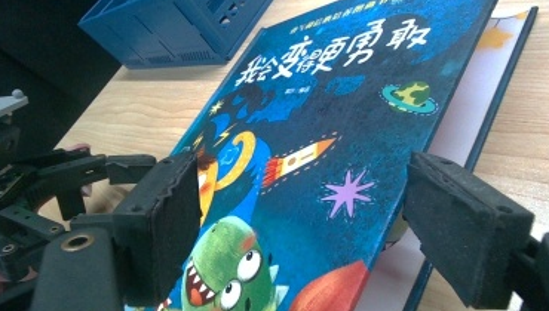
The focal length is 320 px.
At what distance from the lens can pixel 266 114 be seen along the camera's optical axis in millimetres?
211

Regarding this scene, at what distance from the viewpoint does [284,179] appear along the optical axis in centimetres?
16.1

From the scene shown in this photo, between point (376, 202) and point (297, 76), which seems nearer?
point (376, 202)

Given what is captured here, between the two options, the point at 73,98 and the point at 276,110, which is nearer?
the point at 276,110

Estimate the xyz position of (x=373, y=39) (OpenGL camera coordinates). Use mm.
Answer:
(58, 68, -189)

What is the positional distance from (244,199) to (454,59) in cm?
11.6

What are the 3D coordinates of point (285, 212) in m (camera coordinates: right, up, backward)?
(0.005, -0.025, -0.139)

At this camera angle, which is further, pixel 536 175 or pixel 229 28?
pixel 229 28

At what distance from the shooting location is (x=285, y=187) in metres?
0.15

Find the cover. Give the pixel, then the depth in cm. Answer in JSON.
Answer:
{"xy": [331, 88], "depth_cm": 18.5}

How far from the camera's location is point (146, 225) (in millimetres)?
67

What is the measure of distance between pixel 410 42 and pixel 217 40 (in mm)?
203

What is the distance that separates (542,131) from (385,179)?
8.5 centimetres

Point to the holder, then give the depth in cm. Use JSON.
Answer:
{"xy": [174, 14], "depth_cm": 29.7}

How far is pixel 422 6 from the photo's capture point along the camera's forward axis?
17.9 cm

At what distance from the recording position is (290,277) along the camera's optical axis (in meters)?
0.11

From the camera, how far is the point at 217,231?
169 millimetres

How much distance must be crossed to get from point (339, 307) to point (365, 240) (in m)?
0.02

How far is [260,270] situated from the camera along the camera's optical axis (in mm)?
123

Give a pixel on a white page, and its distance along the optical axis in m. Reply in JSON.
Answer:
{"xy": [472, 88], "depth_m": 0.164}
